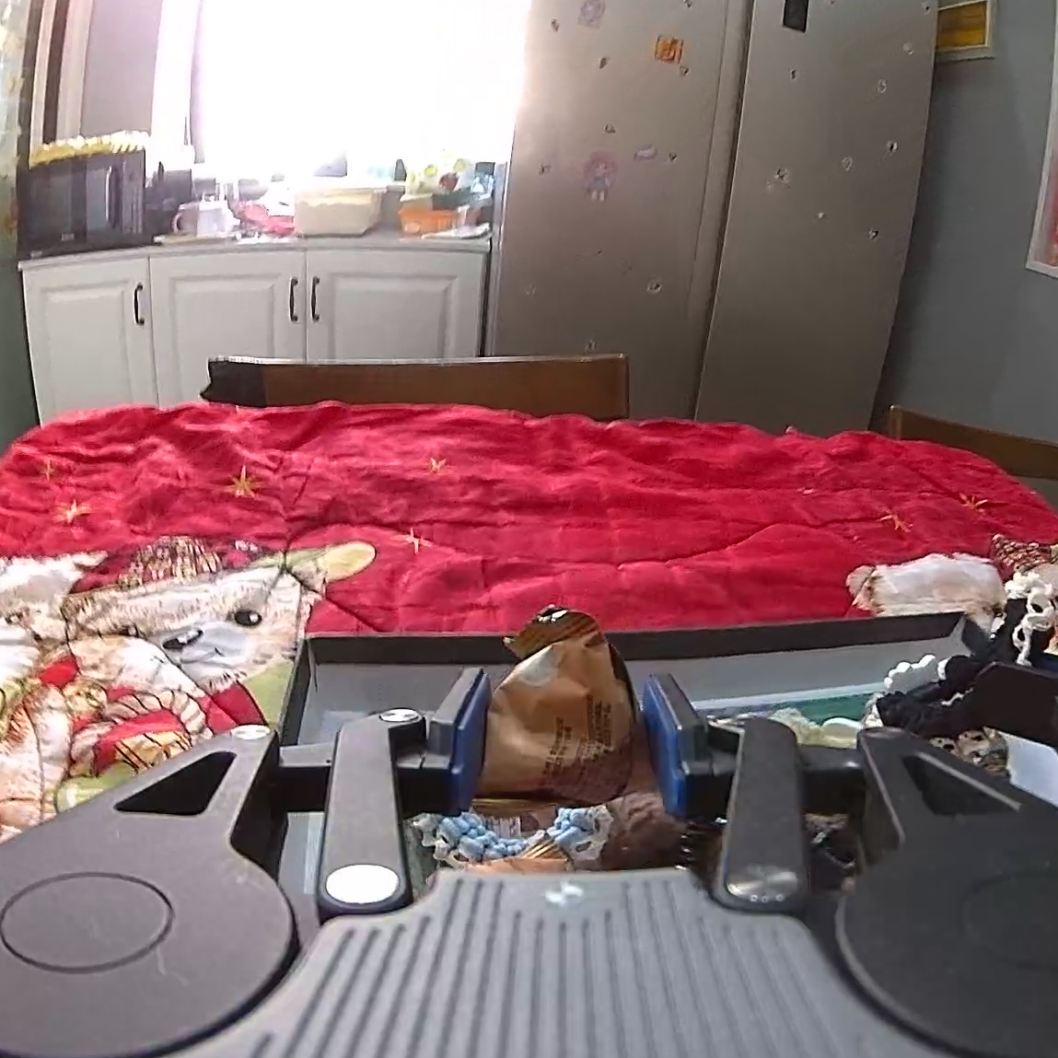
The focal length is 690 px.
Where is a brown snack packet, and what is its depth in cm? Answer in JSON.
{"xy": [562, 715], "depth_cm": 13.4}
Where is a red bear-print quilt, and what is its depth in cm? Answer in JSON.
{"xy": [116, 598], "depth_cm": 30.6}
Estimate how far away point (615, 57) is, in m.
1.100
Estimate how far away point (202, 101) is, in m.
1.648
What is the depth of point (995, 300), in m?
1.172
